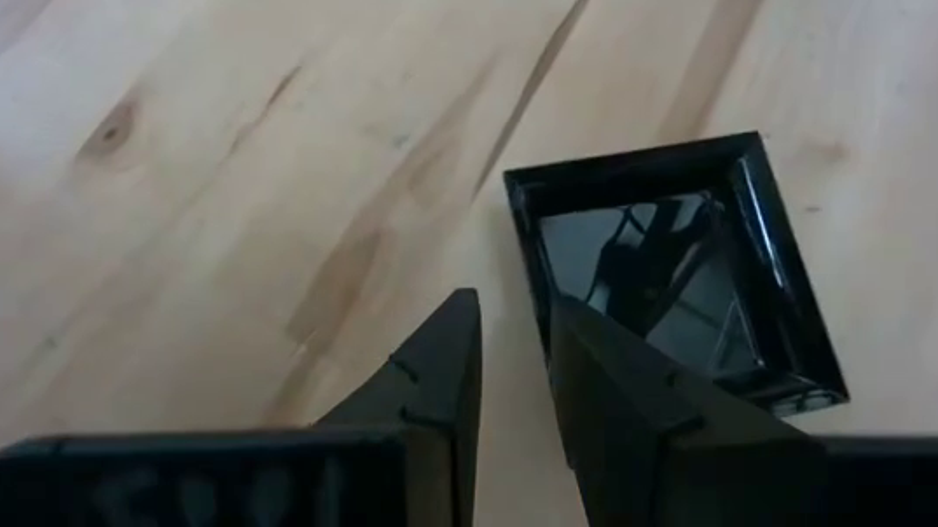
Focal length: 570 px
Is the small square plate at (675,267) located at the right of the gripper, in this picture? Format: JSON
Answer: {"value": true}
